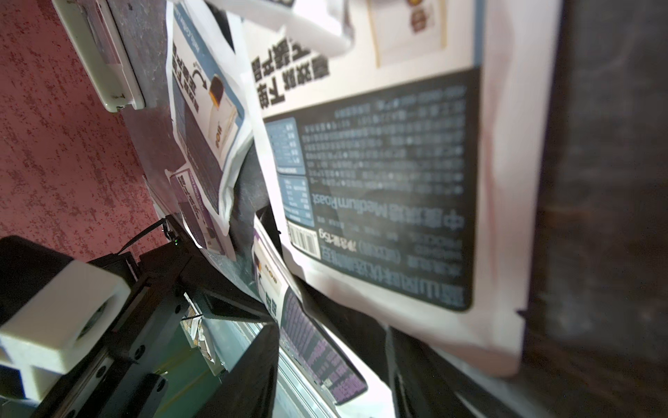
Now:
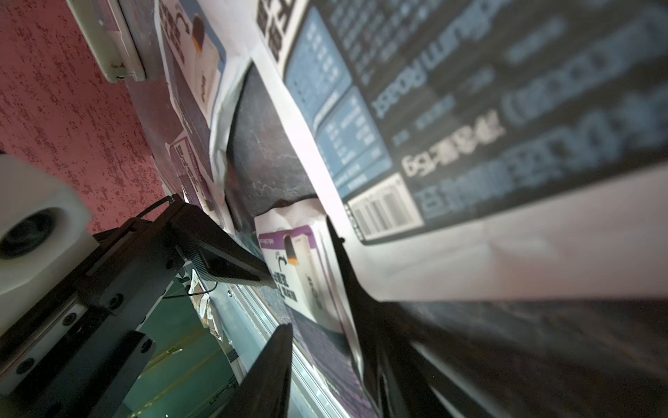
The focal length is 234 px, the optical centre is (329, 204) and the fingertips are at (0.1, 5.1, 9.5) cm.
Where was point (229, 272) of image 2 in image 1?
[231, 312]
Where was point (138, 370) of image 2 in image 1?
[155, 406]
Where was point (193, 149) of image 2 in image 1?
[196, 181]
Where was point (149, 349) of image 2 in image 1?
[163, 388]
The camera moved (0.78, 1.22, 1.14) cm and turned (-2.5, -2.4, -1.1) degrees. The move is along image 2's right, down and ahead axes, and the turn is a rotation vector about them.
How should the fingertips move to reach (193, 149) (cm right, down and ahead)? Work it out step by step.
Same point in image 1: (196, 181)
Lens distortion: small, but non-square pixels can throw off triangulation
Depth ≈ 17.4 cm
Right of the camera ≈ -10.2 cm
Down from the camera ≈ -3.8 cm
Offset = (right, down, depth) − fingertips = (-10.2, -3.8, 17.4) − (0.1, 5.1, 9.5) = (-10.3, -8.9, 7.9) cm
If I closed now, would that point be between the fingertips? no
